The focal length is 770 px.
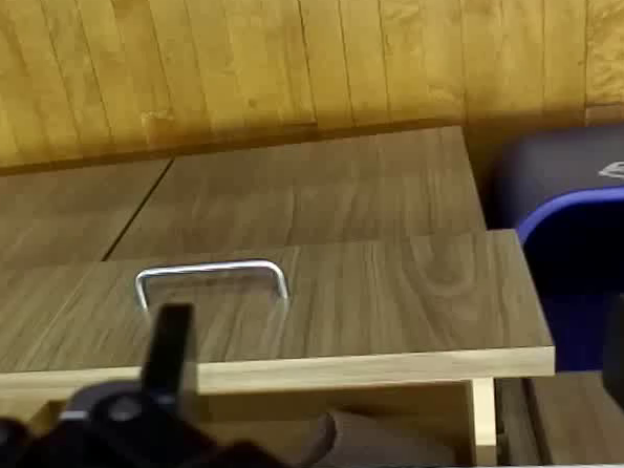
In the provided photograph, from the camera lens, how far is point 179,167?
1.11 m

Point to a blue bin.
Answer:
(565, 169)

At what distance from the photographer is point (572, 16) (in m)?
1.12

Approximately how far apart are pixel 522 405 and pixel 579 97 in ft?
2.37

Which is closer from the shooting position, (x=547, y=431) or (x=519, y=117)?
(x=547, y=431)

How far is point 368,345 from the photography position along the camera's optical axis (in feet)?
1.50

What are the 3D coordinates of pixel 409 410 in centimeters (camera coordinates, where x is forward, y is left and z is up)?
(61.1, -7.6, -14.0)

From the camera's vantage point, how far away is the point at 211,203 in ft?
3.21

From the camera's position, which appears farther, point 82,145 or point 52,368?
point 82,145

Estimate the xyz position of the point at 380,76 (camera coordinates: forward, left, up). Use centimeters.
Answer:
(117.8, -10.1, 23.8)

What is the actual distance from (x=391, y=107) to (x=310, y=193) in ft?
0.97

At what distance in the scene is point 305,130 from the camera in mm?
1224

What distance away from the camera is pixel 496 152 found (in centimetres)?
122.2

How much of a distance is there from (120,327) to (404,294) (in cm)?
19.1

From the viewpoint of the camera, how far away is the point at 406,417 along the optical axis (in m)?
0.61

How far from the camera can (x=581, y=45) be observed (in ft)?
3.73

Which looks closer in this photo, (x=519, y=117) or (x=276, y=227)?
(x=276, y=227)

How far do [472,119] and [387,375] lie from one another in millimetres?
811
